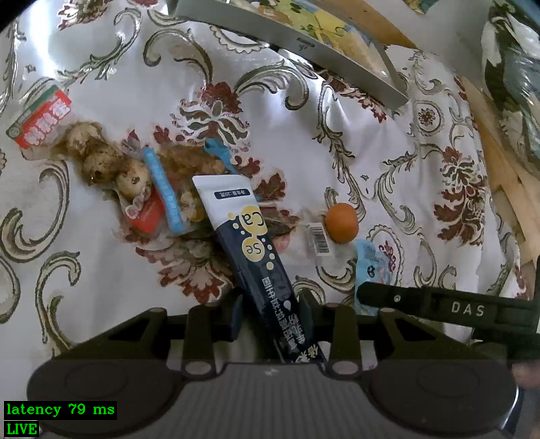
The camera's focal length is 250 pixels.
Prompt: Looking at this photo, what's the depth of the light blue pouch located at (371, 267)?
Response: around 0.210 meters

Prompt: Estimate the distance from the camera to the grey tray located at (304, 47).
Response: around 0.246 meters

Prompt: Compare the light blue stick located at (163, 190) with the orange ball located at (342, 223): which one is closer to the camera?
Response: the light blue stick

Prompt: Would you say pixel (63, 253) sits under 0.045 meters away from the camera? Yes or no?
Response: no

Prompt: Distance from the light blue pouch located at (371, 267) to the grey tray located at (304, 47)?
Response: around 0.269 meters

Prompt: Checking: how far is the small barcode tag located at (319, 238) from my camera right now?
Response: around 0.217 meters

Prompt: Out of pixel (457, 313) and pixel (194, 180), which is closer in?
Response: pixel (457, 313)

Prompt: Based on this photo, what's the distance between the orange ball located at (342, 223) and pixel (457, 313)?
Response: around 0.132 meters

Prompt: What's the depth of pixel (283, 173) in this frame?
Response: around 0.240 meters

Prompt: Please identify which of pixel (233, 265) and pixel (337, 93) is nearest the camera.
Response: pixel (233, 265)

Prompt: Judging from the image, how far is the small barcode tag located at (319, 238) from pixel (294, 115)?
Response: around 0.124 meters

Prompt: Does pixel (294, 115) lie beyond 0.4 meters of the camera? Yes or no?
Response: no

